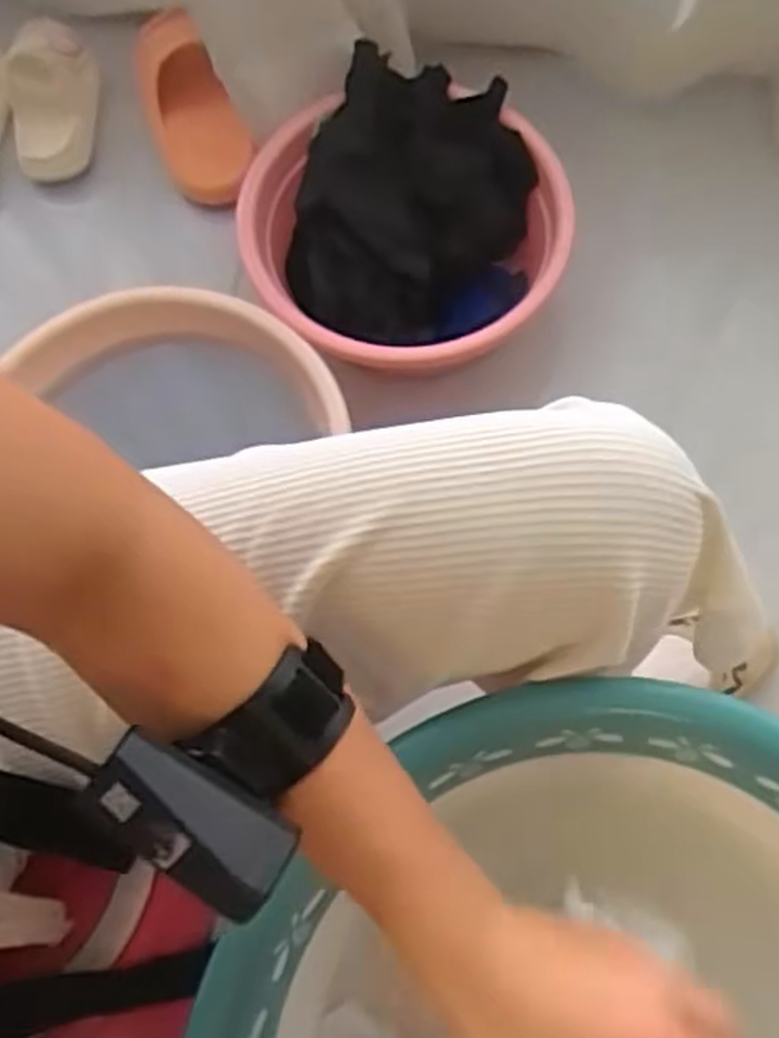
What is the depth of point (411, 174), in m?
0.809
